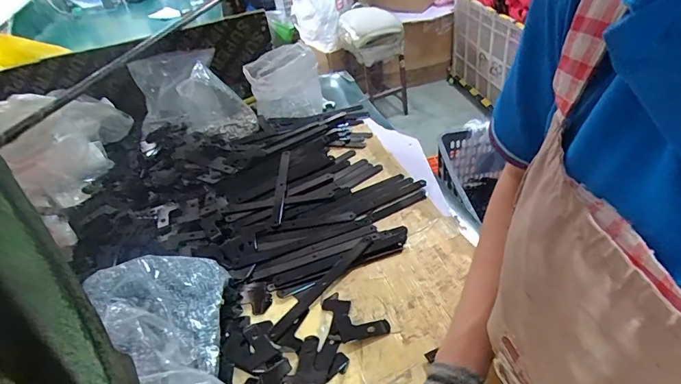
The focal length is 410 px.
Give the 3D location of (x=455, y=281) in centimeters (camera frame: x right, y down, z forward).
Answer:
(14.8, 11.5, 52.7)

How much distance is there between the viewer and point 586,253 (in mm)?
175

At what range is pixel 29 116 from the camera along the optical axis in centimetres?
76.6

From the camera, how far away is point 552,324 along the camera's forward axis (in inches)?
7.44

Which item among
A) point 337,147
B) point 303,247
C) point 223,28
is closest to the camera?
point 303,247

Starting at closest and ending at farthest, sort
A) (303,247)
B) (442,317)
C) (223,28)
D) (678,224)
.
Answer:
(678,224) → (442,317) → (303,247) → (223,28)

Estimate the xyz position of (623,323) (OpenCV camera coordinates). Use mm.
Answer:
(110, 51, 159)

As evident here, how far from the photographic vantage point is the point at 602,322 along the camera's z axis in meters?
0.166

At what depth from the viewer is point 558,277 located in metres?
0.188

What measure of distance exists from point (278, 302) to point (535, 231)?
16.50 inches

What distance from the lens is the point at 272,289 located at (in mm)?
575

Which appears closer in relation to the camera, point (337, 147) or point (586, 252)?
point (586, 252)

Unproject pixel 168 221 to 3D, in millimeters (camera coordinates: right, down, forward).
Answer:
(-302, 51, 715)

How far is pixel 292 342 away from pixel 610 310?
0.401m

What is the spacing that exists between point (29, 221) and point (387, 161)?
0.656 m

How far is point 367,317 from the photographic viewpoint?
51.2 centimetres

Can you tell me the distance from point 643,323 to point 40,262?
23.1 cm

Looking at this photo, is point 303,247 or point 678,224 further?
point 303,247

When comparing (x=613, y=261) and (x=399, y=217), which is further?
(x=399, y=217)

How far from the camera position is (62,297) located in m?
0.164

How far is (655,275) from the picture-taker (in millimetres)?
151

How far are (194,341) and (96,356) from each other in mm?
335

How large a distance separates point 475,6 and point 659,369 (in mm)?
2624
